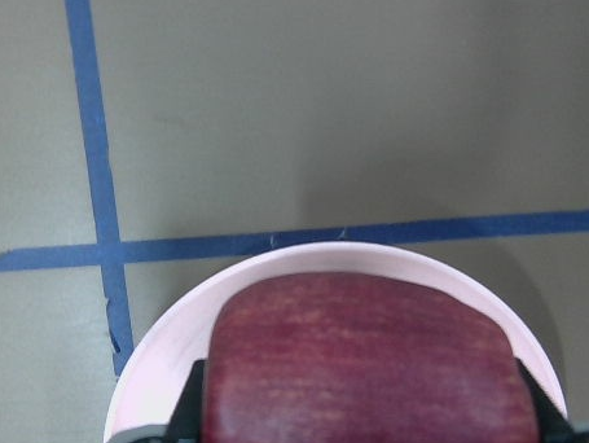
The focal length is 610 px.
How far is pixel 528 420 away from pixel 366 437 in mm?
34

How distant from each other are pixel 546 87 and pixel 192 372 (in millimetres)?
193

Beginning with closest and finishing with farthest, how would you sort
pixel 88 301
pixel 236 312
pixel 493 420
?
pixel 493 420, pixel 236 312, pixel 88 301

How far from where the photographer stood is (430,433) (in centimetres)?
10.9

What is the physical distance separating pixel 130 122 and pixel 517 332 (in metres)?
0.182

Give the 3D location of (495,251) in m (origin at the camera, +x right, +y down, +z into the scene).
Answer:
(0.089, 0.013, 0.265)

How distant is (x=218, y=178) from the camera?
0.260 meters

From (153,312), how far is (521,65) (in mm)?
190

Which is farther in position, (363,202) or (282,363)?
(363,202)

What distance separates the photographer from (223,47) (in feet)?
0.821

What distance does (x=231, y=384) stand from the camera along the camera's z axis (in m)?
0.118

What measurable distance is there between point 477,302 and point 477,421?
0.459 ft

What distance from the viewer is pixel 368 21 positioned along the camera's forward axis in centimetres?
24.8

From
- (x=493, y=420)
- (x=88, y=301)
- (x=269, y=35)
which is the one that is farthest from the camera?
(x=88, y=301)

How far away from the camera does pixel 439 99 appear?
25.3cm

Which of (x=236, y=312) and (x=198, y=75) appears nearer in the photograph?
(x=236, y=312)

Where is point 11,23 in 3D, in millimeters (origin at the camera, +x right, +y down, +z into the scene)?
(-114, -79, 249)

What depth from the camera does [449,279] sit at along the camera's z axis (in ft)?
0.786

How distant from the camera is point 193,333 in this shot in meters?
0.258

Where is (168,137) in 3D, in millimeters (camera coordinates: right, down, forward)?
(-53, -35, 257)

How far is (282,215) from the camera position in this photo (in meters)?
0.263

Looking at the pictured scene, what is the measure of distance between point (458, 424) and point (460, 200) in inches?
6.44

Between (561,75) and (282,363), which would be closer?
(282,363)
